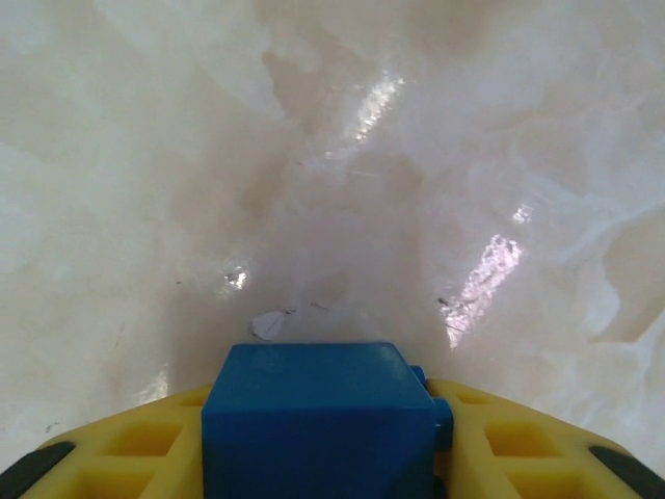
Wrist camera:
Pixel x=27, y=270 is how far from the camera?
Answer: 3.6 inches.
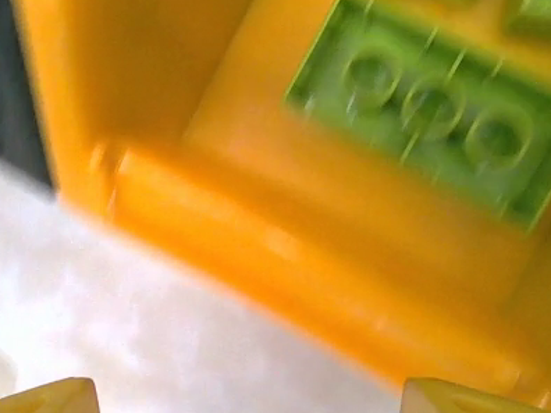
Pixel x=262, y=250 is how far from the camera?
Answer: 4.4 inches.
